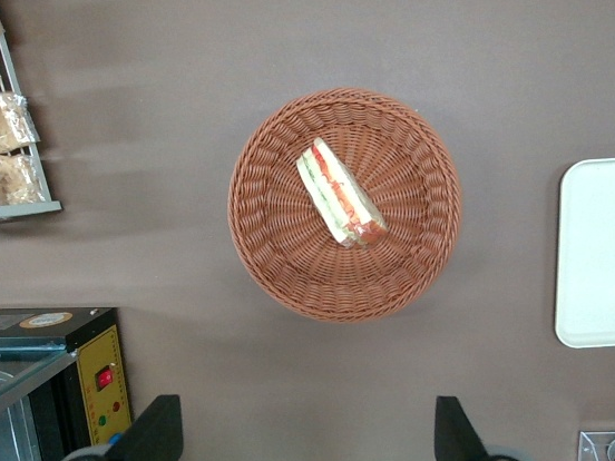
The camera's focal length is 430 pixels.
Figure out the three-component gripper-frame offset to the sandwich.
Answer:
Right 9 mm, up 76 mm, forward 346 mm.
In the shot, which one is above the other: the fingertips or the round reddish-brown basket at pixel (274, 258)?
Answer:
The round reddish-brown basket at pixel (274, 258).
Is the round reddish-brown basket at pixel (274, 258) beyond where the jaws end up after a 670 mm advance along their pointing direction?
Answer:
No.
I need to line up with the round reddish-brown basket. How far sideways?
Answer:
Left 80 mm.
